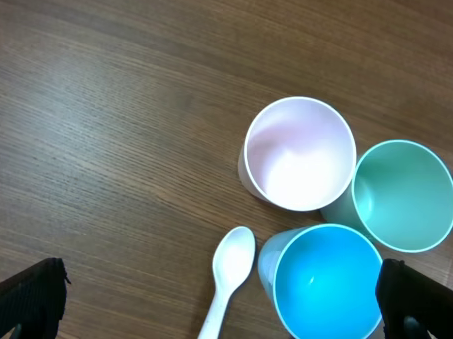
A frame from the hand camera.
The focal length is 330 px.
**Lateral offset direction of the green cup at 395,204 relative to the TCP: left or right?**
right

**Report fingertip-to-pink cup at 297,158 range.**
20.8 centimetres

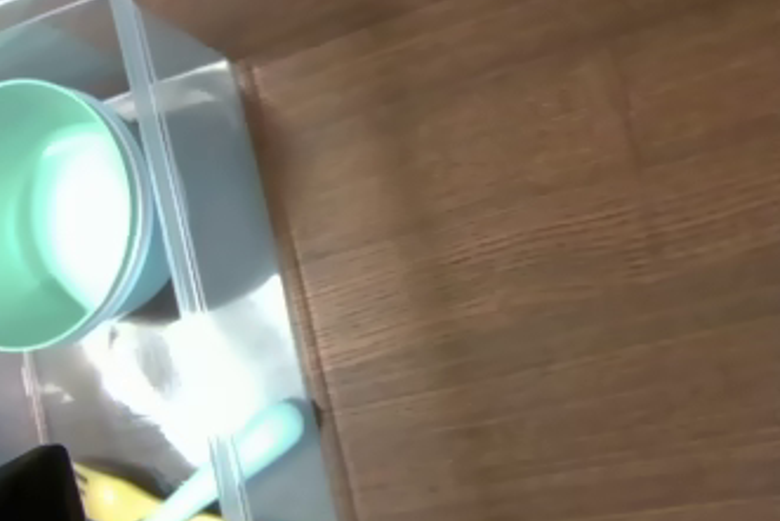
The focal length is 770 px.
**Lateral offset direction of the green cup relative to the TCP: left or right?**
left

